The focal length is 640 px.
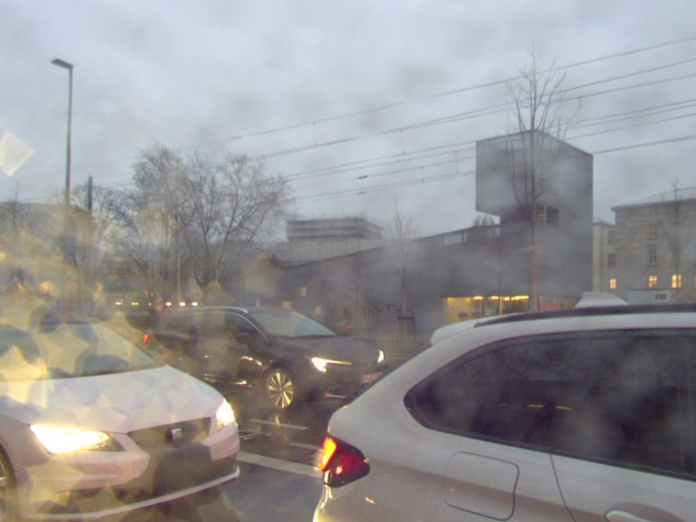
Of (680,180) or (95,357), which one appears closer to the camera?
(95,357)

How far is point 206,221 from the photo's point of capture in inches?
2814

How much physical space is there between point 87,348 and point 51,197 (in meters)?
74.4

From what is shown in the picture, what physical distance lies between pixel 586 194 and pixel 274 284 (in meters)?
28.4

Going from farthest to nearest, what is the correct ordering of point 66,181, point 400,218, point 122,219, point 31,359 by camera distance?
point 122,219
point 400,218
point 66,181
point 31,359

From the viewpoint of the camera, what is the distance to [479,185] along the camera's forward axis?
45.6 m

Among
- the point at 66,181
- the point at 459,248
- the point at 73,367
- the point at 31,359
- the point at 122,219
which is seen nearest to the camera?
the point at 73,367

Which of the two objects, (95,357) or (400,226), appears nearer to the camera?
(95,357)

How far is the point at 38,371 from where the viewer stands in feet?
19.1

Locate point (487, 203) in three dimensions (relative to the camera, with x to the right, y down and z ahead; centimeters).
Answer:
(983, -392, 4501)

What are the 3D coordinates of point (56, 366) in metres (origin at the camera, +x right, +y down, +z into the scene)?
(-2.74, 0.96, 5.97)

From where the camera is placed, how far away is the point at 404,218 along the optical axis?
26.1m

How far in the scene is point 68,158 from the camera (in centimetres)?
1976

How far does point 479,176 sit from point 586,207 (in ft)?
31.0

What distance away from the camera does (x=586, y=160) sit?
49.0m

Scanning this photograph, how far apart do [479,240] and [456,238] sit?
197 centimetres

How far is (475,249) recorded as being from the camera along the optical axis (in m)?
45.5

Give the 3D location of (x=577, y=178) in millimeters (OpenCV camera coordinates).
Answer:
(16945, -5914, 47529)

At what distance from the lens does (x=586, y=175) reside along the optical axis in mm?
48919

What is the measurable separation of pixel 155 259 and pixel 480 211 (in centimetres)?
3159

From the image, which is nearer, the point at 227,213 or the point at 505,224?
the point at 505,224

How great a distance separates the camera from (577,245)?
4711cm

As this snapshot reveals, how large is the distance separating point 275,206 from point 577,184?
40732 mm
